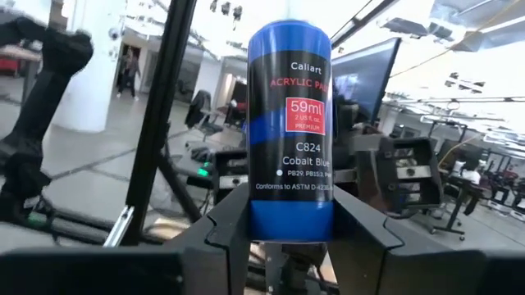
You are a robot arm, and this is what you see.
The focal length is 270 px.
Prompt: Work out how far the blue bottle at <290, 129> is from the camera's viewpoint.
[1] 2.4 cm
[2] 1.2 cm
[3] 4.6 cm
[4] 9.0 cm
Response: 4

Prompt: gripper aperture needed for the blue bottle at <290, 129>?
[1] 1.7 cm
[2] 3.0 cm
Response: 2

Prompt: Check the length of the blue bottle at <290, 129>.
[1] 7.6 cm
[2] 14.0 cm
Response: 1

